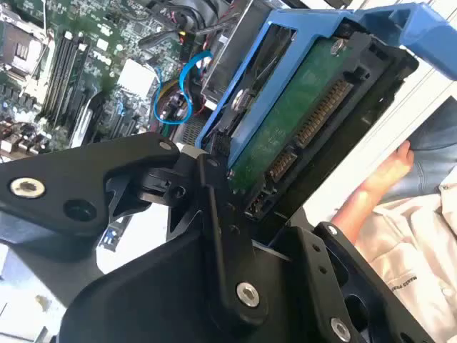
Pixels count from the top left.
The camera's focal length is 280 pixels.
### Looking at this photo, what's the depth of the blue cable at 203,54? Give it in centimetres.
33.1 centimeters

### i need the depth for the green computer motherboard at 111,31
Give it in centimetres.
38.8 centimeters

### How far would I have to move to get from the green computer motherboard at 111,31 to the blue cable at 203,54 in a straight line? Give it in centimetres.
15.6 centimeters

